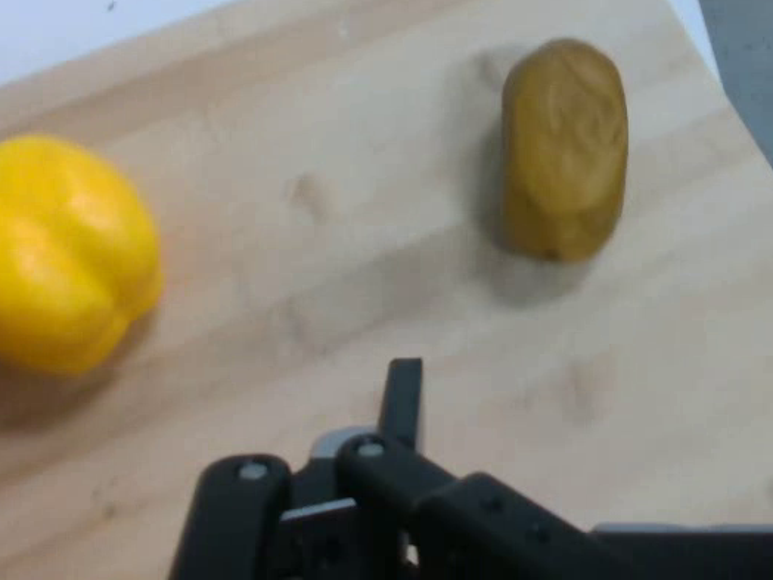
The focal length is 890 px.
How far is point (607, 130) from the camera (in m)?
0.33
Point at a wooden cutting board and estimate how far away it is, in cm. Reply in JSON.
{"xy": [350, 239], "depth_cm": 37.0}
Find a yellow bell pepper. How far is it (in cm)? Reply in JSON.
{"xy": [64, 256], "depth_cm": 29.4}
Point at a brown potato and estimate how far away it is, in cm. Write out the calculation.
Pixel: (565, 148)
Endpoints: (564, 39), (564, 261)
Span in pixels = 261 - 39 = 222 px
True span ≈ 8.9 cm
Depth = focal length * true span / span in pixels = 890 * 8.9 / 222 = 35.7 cm
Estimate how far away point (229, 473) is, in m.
0.12
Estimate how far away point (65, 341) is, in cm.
30.0
